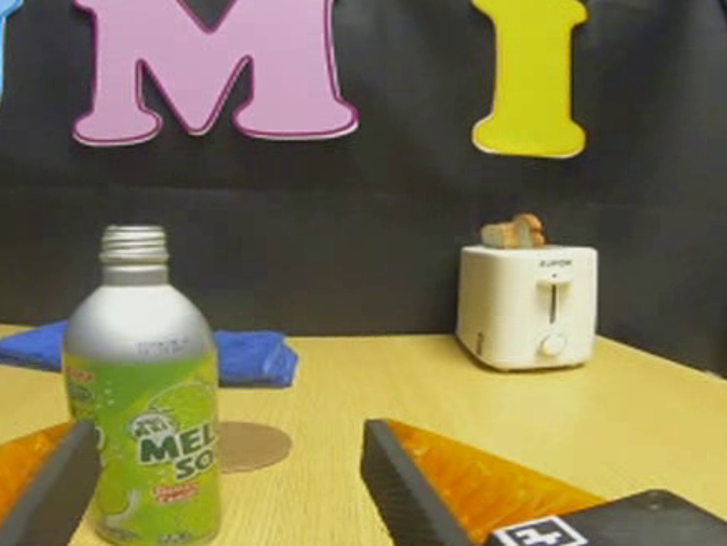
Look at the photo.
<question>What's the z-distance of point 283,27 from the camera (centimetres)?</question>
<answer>I'd say 55.0 centimetres.</answer>
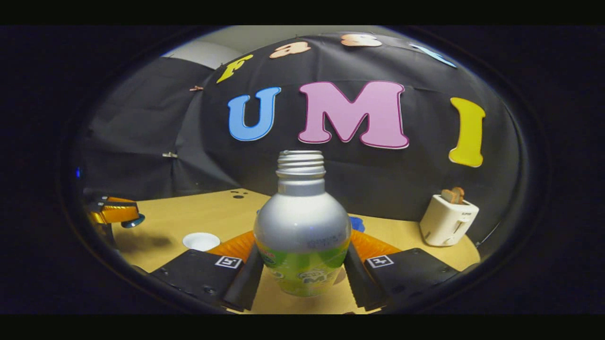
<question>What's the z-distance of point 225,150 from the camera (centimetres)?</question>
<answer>I'd say 64.4 centimetres.</answer>
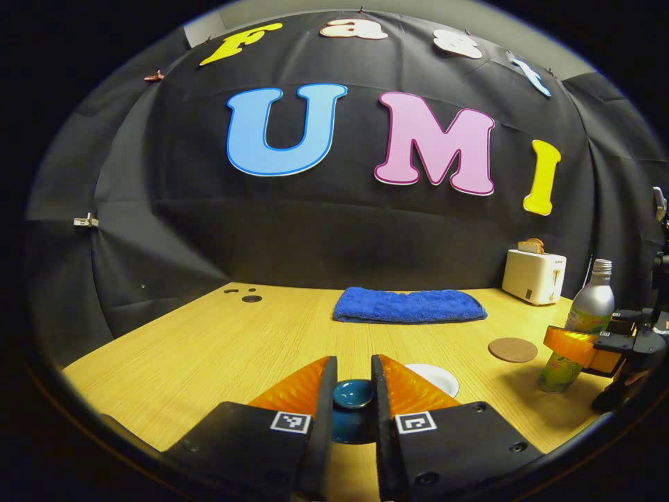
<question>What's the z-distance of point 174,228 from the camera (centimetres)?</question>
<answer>I'd say 58.8 centimetres.</answer>
